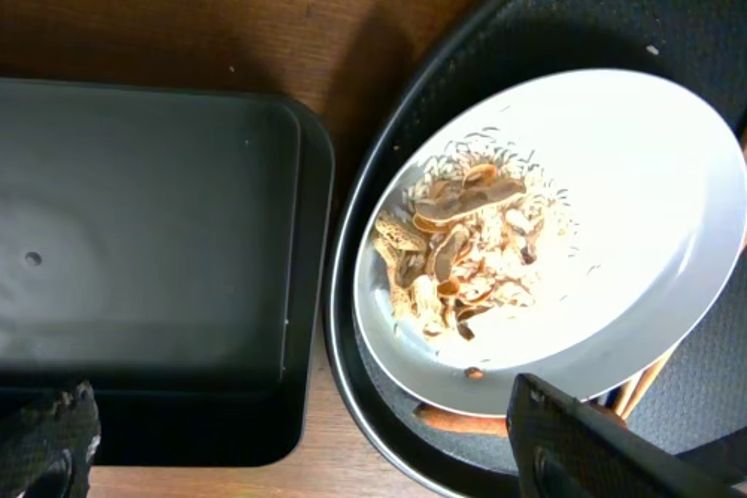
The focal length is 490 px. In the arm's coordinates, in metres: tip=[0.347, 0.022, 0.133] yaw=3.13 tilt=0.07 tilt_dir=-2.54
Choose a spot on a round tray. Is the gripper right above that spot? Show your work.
Round tray: at (679, 21)
Where the gripper would land: (287, 181)
Gap right in the picture ≈ 0.168 m
Gap up in the picture ≈ 0.070 m
Picture right, in the arm's axes = (cos(yaw), sin(yaw)) = (cos(3.13), sin(3.13)) = (-1.000, 0.012)
Picture up, in the arm's axes = (-sin(yaw), cos(yaw)) = (-0.012, -1.000)
Move = gap right * picture right + gap up * picture up = 0.168 * (-1.000, 0.012) + 0.070 * (-0.012, -1.000) = (-0.169, -0.068) m
New position = tip + move = (0.347, 0.022) + (-0.169, -0.068) = (0.178, -0.046) m
Distance to move = sqrt((-0.169)^2 + (-0.068)^2) = 0.182 m
Lined up (within 0.02 m)? 0.182 >= 0.02, so no
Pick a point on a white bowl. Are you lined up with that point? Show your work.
White bowl: at (628, 139)
Where the gripper would land: (287, 181)
Gap right in the picture ≈ 0.157 m
Gap up in the picture ≈ 0.020 m
Picture right, in the arm's axes = (cos(yaw), sin(yaw)) = (cos(3.13), sin(3.13)) = (-1.000, 0.012)
Picture up, in the arm's axes = (-sin(yaw), cos(yaw)) = (-0.012, -1.000)
Move = gap right * picture right + gap up * picture up = 0.157 * (-1.000, 0.012) + 0.020 * (-0.012, -1.000) = (-0.157, -0.018) m
New position = tip + move = (0.347, 0.022) + (-0.157, -0.018) = (0.190, 0.004) m
Distance to move = sqrt((-0.157)^2 + (-0.018)^2) = 0.158 m
Lined up (within 0.02 m)? 0.158 >= 0.02, so no
